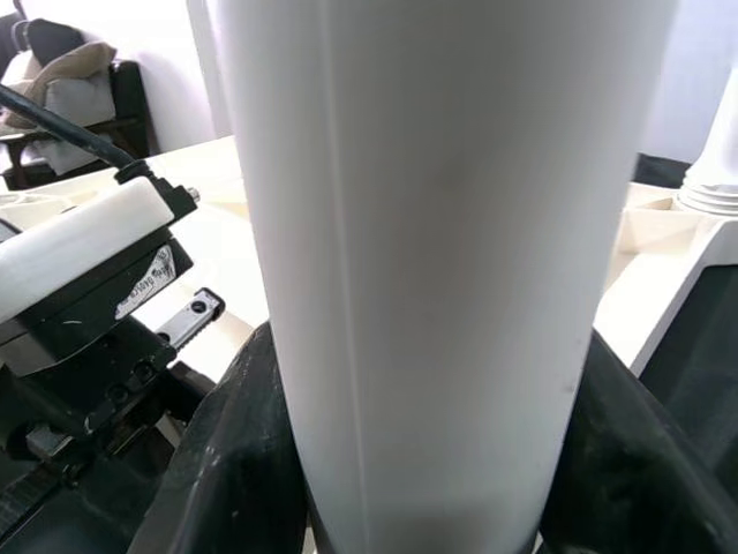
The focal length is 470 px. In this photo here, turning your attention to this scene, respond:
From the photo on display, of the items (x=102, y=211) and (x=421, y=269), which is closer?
(x=421, y=269)

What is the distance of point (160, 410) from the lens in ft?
0.487

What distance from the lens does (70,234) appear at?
0.105 metres

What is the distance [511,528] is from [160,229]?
10.5cm

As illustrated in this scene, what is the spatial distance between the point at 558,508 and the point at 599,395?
0.016 m

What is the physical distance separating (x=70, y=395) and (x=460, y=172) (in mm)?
110

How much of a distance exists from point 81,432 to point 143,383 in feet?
0.059

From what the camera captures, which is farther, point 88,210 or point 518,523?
point 88,210

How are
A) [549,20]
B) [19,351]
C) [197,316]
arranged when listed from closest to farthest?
[549,20]
[19,351]
[197,316]

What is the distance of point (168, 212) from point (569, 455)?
0.110m

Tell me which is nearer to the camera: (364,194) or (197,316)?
(364,194)

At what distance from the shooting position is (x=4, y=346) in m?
0.101

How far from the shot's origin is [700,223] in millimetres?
342

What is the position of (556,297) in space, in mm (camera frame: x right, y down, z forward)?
(24, 3, 60)

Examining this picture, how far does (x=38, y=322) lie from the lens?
98mm

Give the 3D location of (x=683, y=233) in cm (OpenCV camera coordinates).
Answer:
(23.7, -2.8, 35.0)

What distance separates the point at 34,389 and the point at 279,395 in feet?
0.268

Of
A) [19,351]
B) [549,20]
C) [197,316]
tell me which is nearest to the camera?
[549,20]

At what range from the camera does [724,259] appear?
0.337 meters

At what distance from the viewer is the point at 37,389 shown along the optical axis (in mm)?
108

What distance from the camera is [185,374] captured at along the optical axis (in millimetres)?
146

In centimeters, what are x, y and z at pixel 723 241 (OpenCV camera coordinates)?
(25.6, -2.1, 33.4)

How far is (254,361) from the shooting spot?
0.065m
